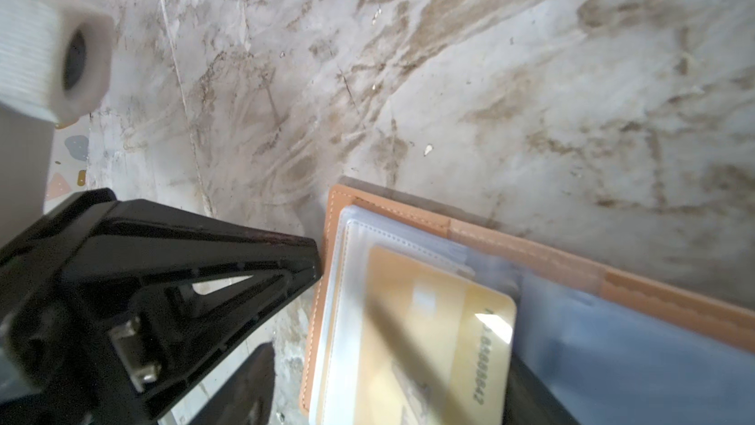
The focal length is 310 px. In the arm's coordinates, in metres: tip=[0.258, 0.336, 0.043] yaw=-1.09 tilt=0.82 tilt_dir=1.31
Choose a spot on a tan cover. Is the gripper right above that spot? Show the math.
Tan cover: at (570, 269)
Going straight down, the gripper lands at: (398, 347)
Error right in the image ≈ 0.050 m
Error up in the image ≈ 0.028 m
Image right, in the arm's axes = (cos(yaw), sin(yaw)) = (cos(-1.09), sin(-1.09)) = (0.462, -0.887)
Image up, in the arm's axes = (-sin(yaw), cos(yaw)) = (0.887, 0.462)
Move = error right × image right + error up × image up = 0.050 × (0.462, -0.887) + 0.028 × (0.887, 0.462) = (0.048, -0.031) m
New position = tip + move = (0.258, 0.336) + (0.048, -0.031) = (0.306, 0.305) m
Length of the move = √(0.048² + (-0.031)²) = 0.057 m
Lined up (within 0.02 m)? 0.057 ≥ 0.02, so no
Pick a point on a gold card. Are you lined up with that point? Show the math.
Gold card: at (438, 324)
Going straight down, the gripper lands at: (398, 347)
Error right in the image ≈ 0.016 m
Error up in the image ≈ 0.011 m
Image right, in the arm's axes = (cos(yaw), sin(yaw)) = (cos(-1.09), sin(-1.09)) = (0.462, -0.887)
Image up, in the arm's axes = (-sin(yaw), cos(yaw)) = (0.887, 0.462)
Move = error right × image right + error up × image up = 0.016 × (0.462, -0.887) + 0.011 × (0.887, 0.462) = (0.017, -0.009) m
New position = tip + move = (0.258, 0.336) + (0.017, -0.009) = (0.275, 0.327) m
Length of the move = √(0.017² + (-0.009)²) = 0.019 m
Lined up (within 0.02 m)? 0.019 < 0.02, so yes
